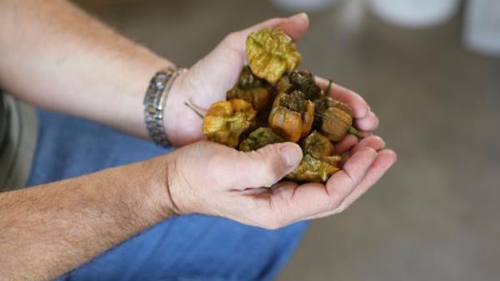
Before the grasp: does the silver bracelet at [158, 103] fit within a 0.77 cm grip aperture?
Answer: No
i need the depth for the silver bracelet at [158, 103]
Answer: The depth is 83.9 cm.
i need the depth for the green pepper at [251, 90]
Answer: Around 76.0 cm.
